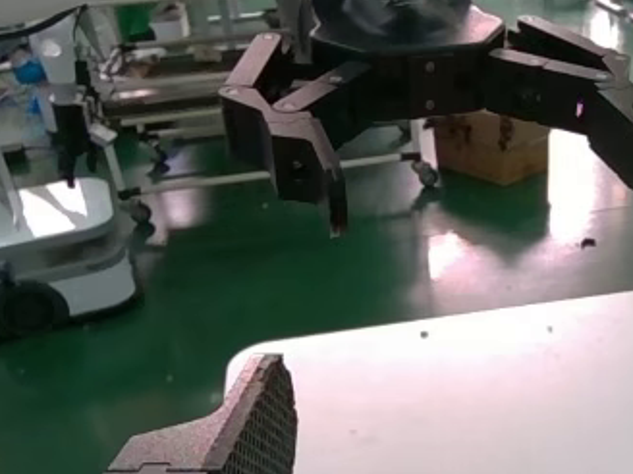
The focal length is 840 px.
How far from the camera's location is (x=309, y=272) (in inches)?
108.79

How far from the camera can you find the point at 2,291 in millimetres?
2526

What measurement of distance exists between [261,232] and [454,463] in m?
2.28

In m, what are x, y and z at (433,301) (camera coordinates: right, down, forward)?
(0.348, 0.190, 2.475)

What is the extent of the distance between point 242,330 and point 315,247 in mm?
512

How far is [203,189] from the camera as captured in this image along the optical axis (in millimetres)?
3515

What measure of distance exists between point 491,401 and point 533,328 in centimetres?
15.4

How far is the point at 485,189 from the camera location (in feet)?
10.34

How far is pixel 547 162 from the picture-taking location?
3.29m

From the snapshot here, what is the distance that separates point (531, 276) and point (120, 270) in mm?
1210

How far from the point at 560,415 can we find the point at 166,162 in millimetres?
3011

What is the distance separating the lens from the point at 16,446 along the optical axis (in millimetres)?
2195

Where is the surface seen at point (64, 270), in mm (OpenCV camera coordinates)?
(-685, 106, 2588)

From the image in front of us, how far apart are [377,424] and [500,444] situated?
13.8 centimetres

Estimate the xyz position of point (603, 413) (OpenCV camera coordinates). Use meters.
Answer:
(0.305, 0.188, 0.851)

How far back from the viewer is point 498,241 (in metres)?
2.75

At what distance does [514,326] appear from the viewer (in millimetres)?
1024

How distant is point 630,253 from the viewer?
2544 millimetres
